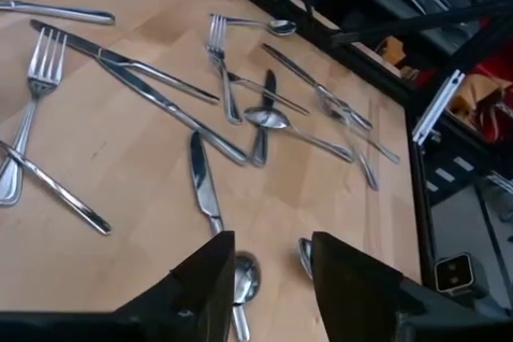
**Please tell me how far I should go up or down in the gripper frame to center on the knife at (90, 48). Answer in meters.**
Up 0.069 m.

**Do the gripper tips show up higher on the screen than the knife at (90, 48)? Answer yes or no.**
No.

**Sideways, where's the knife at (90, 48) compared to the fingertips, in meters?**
Left 0.169 m.

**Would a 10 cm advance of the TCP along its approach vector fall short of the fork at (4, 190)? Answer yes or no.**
Yes.

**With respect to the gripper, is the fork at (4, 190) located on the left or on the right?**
Left.

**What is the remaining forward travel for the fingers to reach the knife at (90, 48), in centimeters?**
Roughly 32.3 cm.

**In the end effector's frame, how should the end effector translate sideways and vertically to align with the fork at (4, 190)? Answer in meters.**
Left 0.181 m, then down 0.035 m.

